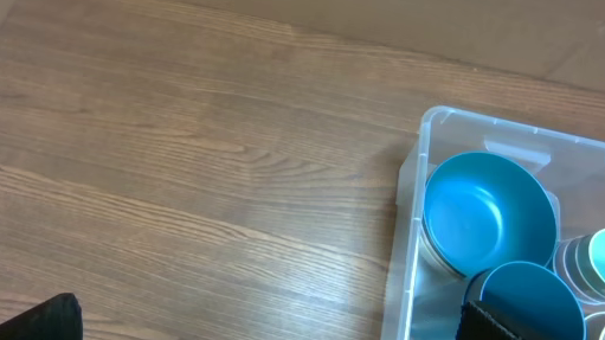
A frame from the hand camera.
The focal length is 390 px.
<question>Estimate the distance from the camera to pixel x=126, y=31.</question>
<answer>25.7 inches</answer>
<question>Pixel x=494, y=219 — depth?</question>
<answer>21.8 inches</answer>
<question>Need to know the nearer one: pixel x=34, y=237 or pixel x=255, y=59.</question>
<answer>Pixel x=34, y=237</answer>
<question>distance camera pixel x=135, y=295</question>
<answer>19.5 inches</answer>
<question>From where this photo was taken, how far away is pixel x=336, y=17?</question>
<answer>25.9 inches</answer>
